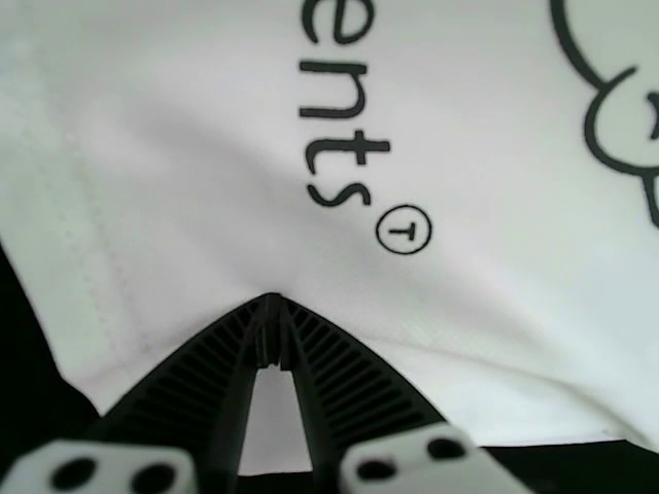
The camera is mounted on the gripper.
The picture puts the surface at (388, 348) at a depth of 15 centimetres.
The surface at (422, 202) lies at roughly 12 centimetres from the camera.
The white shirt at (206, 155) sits 13 centimetres from the camera.
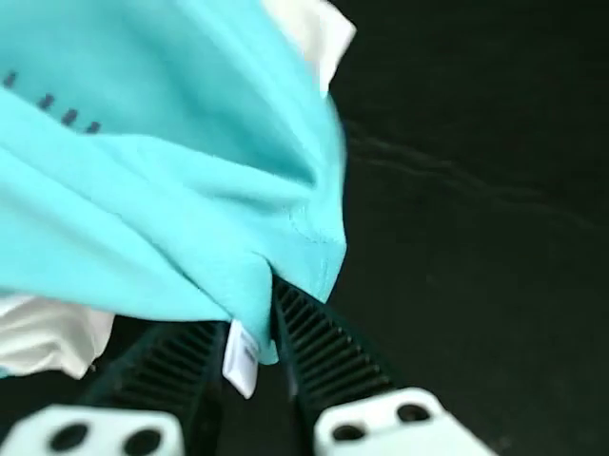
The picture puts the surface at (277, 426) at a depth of 22 centimetres.
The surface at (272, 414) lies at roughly 22 centimetres from the camera.
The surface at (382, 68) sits 16 centimetres from the camera.
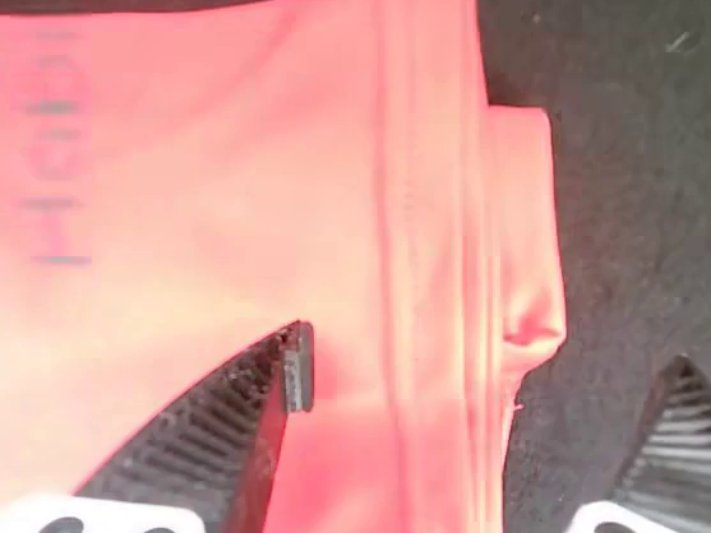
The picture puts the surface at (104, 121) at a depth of 14 centimetres.
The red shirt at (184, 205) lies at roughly 14 centimetres from the camera.
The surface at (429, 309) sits 14 centimetres from the camera.
